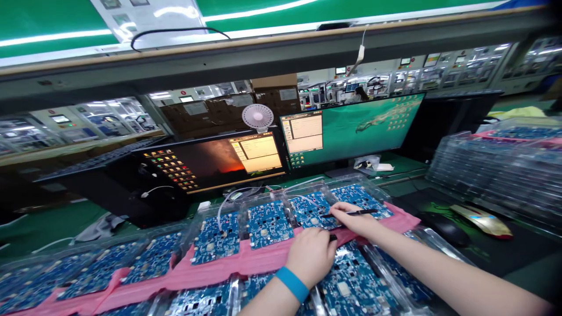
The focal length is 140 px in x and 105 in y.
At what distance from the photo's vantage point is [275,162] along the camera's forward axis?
0.568m

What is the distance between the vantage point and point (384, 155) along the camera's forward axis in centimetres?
81.3

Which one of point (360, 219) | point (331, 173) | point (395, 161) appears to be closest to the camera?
point (360, 219)

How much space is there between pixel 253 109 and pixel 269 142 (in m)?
0.153

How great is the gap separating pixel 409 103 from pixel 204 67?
68.5 cm

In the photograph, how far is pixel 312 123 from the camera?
48.7 centimetres

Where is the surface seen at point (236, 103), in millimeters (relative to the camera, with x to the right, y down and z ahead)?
(-274, -390, 757)

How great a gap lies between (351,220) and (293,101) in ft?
2.732

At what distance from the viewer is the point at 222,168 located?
1.742 ft

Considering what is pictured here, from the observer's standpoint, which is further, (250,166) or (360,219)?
(250,166)

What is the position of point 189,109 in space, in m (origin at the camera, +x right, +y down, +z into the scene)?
(-0.522, -0.343, 0.752)

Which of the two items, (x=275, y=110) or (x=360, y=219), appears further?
(x=275, y=110)

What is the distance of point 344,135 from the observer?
21.82 inches

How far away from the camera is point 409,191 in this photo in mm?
539

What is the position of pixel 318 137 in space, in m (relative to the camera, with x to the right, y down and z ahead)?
(0.121, -0.101, 0.531)

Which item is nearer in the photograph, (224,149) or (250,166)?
(224,149)

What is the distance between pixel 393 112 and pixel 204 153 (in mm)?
717

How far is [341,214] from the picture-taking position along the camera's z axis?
0.936 feet

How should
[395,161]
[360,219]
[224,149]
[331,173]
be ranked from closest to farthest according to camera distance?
[360,219], [224,149], [331,173], [395,161]

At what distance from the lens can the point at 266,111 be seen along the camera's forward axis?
0.422 m

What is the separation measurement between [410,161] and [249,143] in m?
0.811

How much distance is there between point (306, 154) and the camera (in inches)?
22.80

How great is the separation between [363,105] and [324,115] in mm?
142
